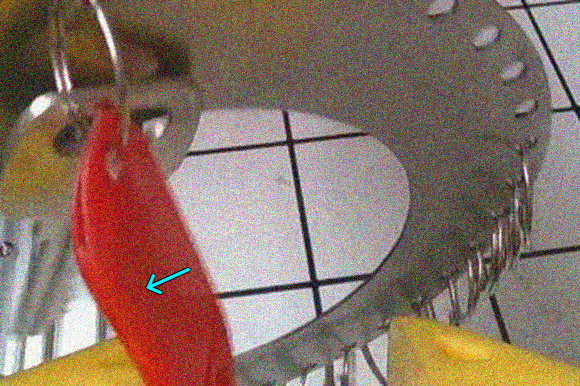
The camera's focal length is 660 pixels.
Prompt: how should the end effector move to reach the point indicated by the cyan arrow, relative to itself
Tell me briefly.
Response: Go 1.5 centimetres to the left, 2.6 centimetres up and 1.5 centimetres back.

